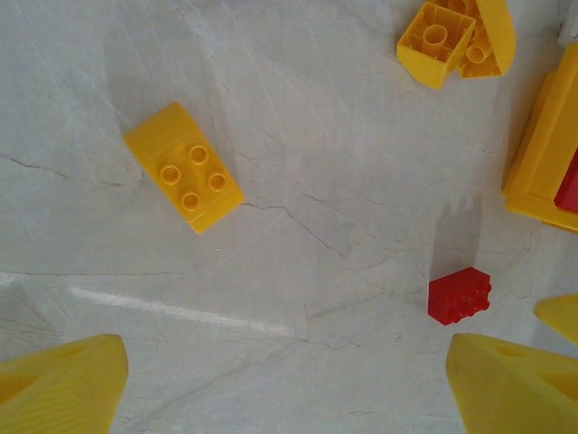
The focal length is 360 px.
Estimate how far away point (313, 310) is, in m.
0.250
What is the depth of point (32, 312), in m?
0.177
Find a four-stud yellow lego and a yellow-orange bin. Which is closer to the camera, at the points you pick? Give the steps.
Four-stud yellow lego: pixel (183, 166), depth ≈ 16.9 cm
Yellow-orange bin: pixel (542, 154), depth ≈ 24.9 cm
Compare the depths: 16.9 < 24.9
Answer: four-stud yellow lego
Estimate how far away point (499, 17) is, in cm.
20.2
